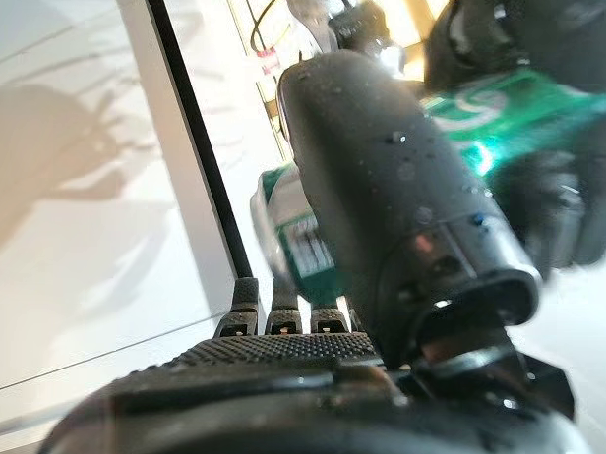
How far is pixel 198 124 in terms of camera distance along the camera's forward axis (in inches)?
14.50

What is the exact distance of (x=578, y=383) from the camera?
0.317 m

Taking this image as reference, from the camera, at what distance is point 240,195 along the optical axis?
0.335m

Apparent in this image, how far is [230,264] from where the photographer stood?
350 millimetres

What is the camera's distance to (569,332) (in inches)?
12.57

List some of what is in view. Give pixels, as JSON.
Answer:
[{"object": "can", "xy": [294, 248]}]
